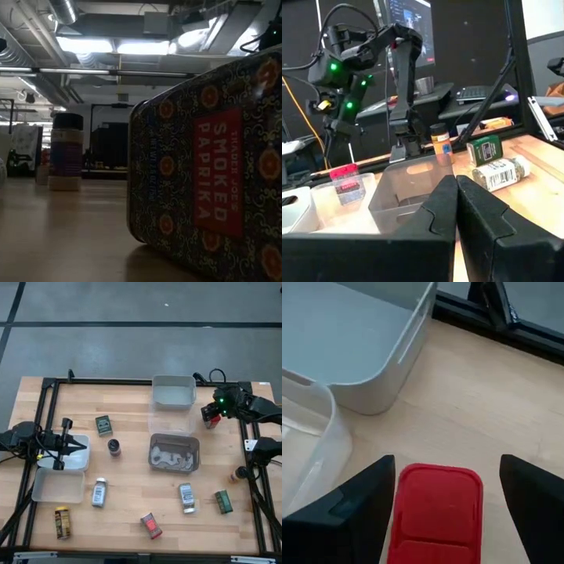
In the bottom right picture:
Question: In the tool frame, what's the up-or-down component of the offset to the red spice box at (436, 509) from the tool axis? Report lengths in centimetres. Number only. Count up as positive.
Answer: -3.5

Question: Relative to the gripper, how far over to the left or right is the red spice box at (436, 509)? Report lengths in centimetres. Number only. Count right as positive.
Answer: -0.3

Question: How far must the end effector move forward until its tips are level with the red spice box at (436, 509)? Report lengths in centimetres. Number only.
Answer: 1.5

